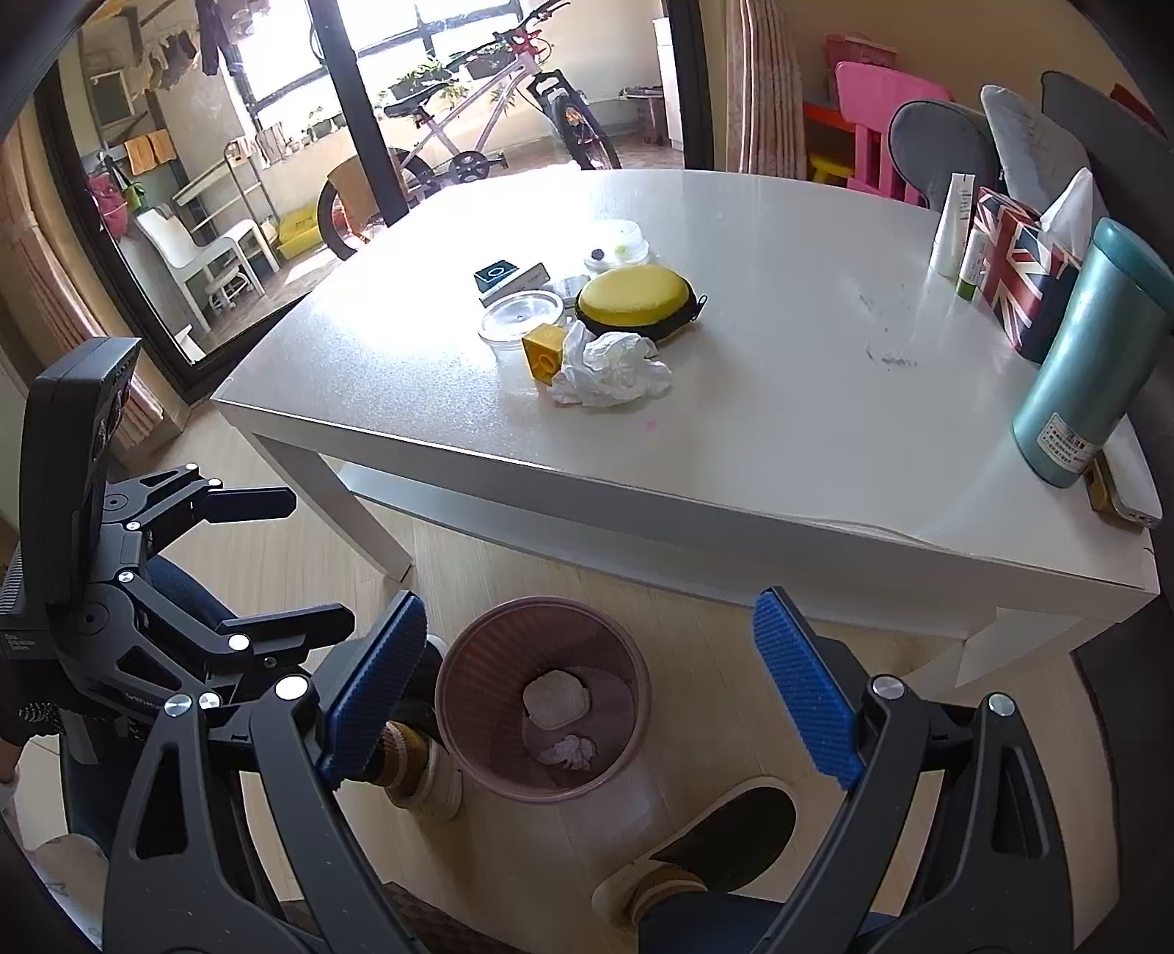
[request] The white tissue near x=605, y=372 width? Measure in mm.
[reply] Approx. 42 millimetres.
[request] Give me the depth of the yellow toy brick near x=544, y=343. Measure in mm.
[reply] Approx. 251 millimetres.
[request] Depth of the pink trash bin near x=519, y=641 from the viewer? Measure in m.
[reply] Approx. 0.501 metres.
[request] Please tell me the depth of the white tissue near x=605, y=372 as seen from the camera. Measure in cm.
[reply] Approx. 23.0 centimetres.
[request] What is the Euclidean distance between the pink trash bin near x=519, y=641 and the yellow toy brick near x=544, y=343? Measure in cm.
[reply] Approx. 37.1 centimetres.
